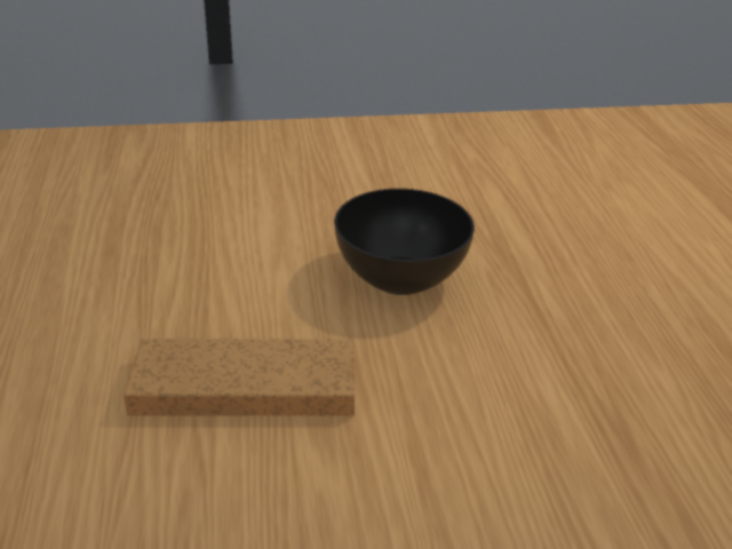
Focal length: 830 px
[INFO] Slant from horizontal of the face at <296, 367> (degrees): 0
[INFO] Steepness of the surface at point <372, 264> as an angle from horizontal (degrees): 81
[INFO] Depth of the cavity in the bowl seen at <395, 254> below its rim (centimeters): 4.4
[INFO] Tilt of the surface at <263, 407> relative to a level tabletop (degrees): 90
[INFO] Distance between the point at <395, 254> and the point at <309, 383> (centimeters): 16.5
